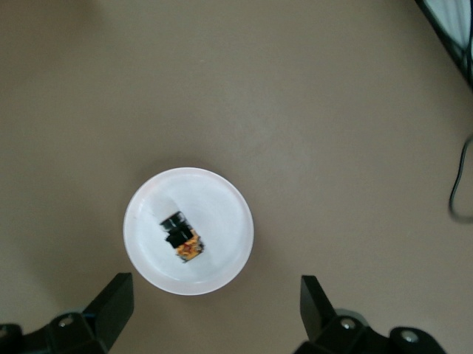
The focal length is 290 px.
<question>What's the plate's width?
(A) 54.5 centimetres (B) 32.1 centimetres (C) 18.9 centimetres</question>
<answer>C</answer>
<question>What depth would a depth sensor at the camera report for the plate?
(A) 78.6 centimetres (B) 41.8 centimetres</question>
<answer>B</answer>
